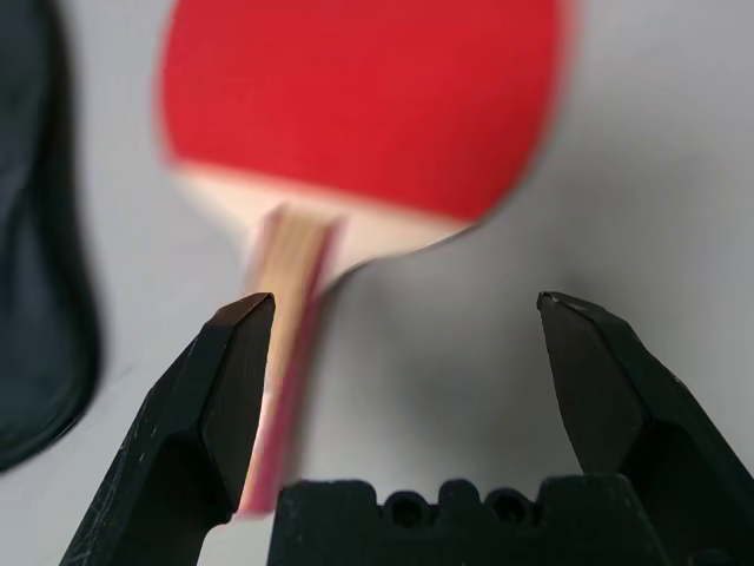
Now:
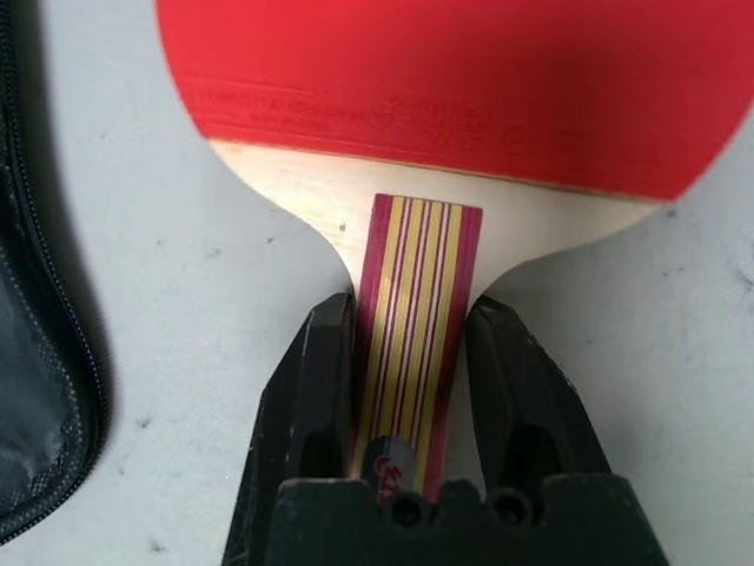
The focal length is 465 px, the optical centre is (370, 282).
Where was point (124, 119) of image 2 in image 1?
[123, 170]
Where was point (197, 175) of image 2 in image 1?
[166, 202]
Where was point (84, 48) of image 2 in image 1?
[103, 128]
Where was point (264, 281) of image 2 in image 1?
[205, 270]
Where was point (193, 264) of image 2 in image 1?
[160, 261]
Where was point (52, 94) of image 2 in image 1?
[82, 157]
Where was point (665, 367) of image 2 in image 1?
[480, 321]
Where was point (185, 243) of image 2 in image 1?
[156, 247]
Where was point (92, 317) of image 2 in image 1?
[94, 300]
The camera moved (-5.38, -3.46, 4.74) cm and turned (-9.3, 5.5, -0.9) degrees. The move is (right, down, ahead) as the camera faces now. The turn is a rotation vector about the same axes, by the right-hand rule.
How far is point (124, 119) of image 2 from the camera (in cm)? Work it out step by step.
In image 1: (123, 170)
Lens distortion: small
Without the rotation = (123, 170) rotated by (9.3, -5.5, 0.9) degrees = (48, 71)
Disparity in x = 48 - 124 = -76 px
Pixels from centre = 48 - 370 = -322 px
Depth = (focal length × move right - pixels from centre × move ahead) / disparity = (465 × (-5.38) - (-322) × 4.74) / (-76) = (-2501.7 - (-1526.28)) / (-76) = -975.42 / (-76) = 12.8 cm
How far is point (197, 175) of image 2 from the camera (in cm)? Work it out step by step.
In image 1: (166, 202)
Lens distortion: small
Without the rotation = (166, 202) rotated by (9.3, -5.5, 0.9) degrees = (101, 111)
Disparity in x = 101 - 197 = -96 px
Pixels from centre = 101 - 370 = -269 px
Depth = (focal length × move right - pixels from centre × move ahead) / disparity = (465 × (-5.38) - (-269) × 4.74) / (-96) = (-2501.7 - (-1275.06)) / (-96) = -1226.64 / (-96) = 12.8 cm
